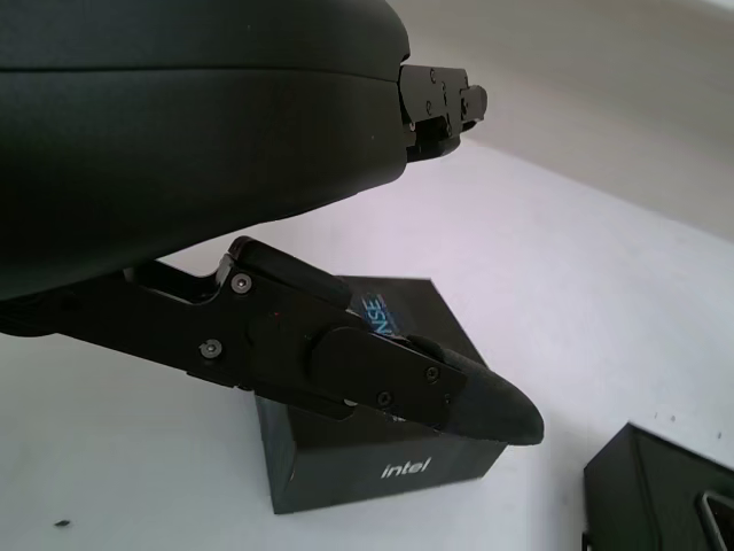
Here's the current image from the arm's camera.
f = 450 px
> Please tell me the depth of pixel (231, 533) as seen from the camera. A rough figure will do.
Approximately 14 cm.
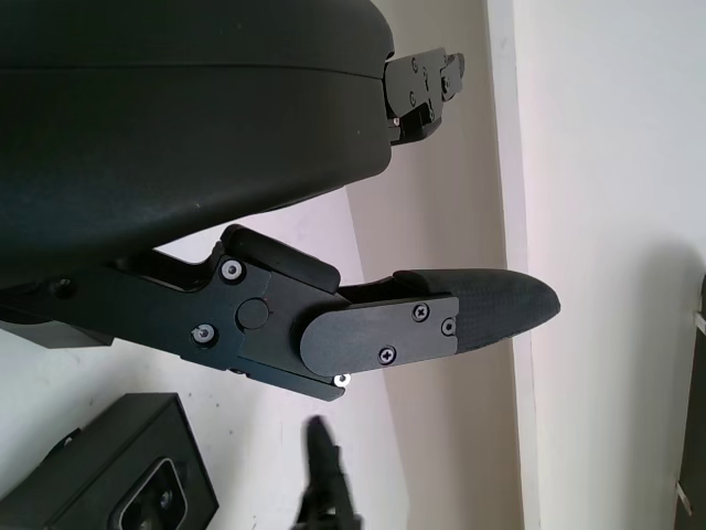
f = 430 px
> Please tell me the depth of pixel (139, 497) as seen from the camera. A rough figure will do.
Approximately 19 cm.
